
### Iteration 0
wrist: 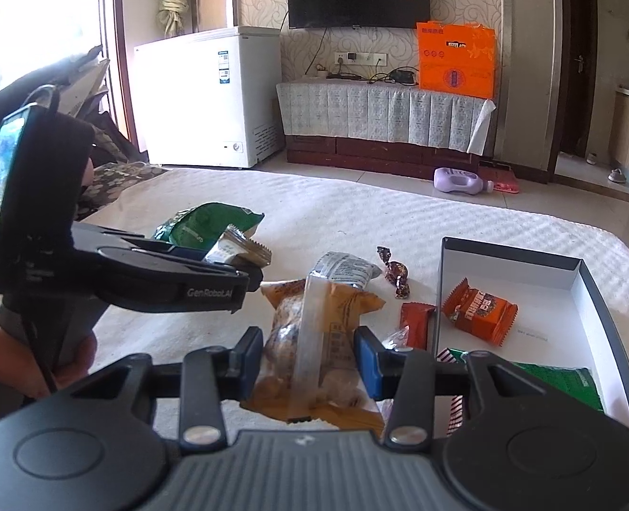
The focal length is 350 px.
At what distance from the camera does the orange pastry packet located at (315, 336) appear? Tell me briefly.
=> Roughly 0.12m.
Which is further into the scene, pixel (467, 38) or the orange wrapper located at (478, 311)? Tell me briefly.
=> The farther one is pixel (467, 38).
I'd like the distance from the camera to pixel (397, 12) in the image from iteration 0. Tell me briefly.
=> Estimated at 1.75m.
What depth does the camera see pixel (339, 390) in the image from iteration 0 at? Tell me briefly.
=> Looks like 0.12m.

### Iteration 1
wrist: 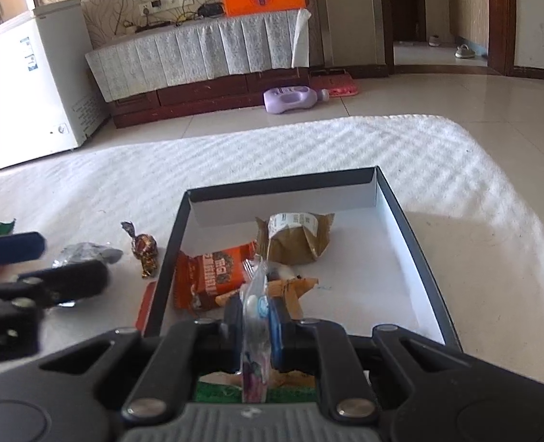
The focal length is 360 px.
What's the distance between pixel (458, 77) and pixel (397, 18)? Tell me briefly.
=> My estimate is 1.37m.

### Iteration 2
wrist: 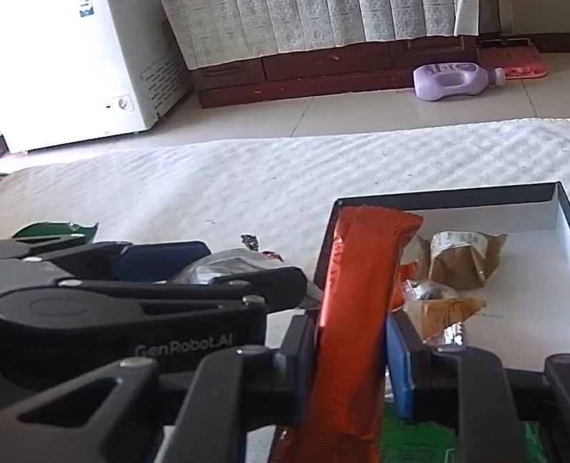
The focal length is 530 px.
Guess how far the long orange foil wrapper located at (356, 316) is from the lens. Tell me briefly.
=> Roughly 0.14m.

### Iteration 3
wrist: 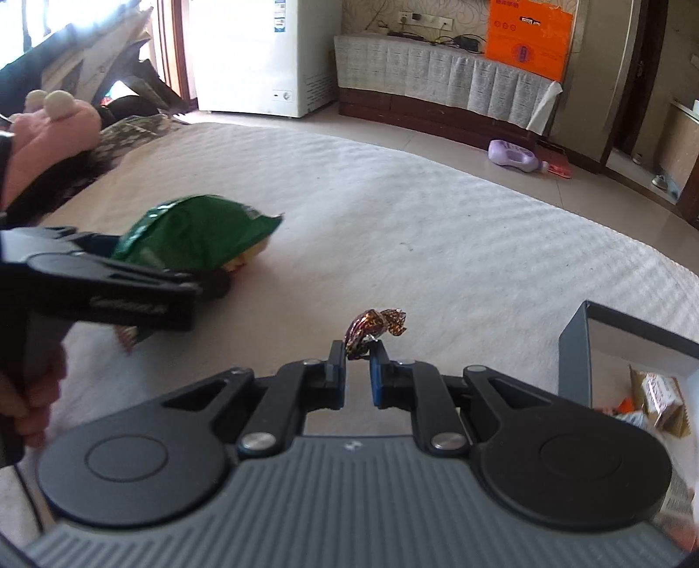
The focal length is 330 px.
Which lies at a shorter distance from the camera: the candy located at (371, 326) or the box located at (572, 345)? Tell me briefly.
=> Going with the candy.
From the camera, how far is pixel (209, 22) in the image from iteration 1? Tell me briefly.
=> Somewhere near 1.60m.
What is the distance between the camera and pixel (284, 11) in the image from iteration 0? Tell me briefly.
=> 2.03m from the camera.
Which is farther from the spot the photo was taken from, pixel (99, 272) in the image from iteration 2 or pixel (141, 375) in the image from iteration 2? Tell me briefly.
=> Pixel (99, 272) in the image from iteration 2, I'd say.
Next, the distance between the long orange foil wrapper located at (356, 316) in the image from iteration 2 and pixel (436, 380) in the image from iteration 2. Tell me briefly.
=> It comes to 0.05m.
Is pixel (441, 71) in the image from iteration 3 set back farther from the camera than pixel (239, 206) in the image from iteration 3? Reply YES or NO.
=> YES
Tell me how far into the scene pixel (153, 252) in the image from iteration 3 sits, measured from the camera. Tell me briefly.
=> About 0.17m from the camera.
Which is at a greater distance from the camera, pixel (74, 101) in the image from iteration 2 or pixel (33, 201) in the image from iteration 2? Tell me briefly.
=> Pixel (74, 101) in the image from iteration 2, I'd say.
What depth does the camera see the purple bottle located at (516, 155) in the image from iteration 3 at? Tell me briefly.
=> About 1.43m from the camera.
